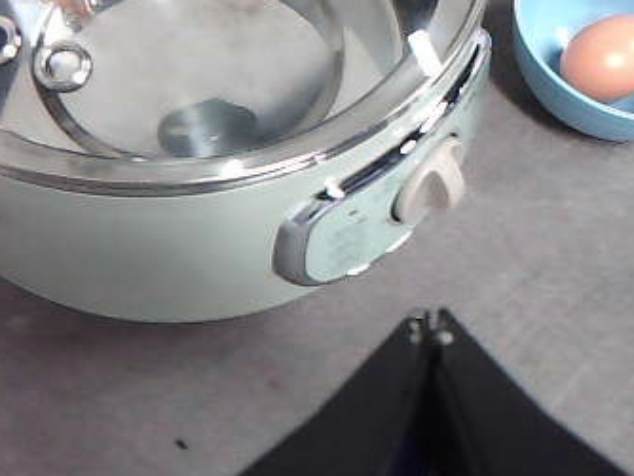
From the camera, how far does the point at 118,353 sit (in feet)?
1.28

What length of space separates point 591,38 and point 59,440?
0.30 m

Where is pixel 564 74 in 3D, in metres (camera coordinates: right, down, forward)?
(0.124, -0.082, 0.419)

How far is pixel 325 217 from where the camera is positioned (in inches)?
11.65

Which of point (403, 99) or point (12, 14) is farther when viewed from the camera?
point (12, 14)

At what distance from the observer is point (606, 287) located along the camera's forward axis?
40.2 centimetres

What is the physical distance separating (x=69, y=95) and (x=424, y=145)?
17.6 cm

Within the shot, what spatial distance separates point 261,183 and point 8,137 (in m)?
0.08

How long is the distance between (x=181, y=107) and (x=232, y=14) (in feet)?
0.18

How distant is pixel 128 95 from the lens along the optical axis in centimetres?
39.7

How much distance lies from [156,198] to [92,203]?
0.02 metres

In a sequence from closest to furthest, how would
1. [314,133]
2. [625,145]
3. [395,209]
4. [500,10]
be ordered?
[314,133] → [395,209] → [625,145] → [500,10]

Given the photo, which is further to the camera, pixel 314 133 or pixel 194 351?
pixel 194 351

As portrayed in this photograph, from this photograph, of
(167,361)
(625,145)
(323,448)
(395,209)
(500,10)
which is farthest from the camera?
(500,10)

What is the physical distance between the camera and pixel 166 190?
0.27m

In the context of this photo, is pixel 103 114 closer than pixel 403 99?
No

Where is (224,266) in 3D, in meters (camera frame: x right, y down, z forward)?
(-0.032, 0.010, 0.311)

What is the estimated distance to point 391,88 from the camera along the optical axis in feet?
0.96

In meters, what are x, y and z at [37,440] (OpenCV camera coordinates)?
(-0.112, 0.081, 0.377)

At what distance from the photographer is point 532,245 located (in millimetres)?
411

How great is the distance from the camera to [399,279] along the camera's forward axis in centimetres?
40.3

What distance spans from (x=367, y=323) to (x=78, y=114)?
0.16 m

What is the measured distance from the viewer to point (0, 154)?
0.27 meters
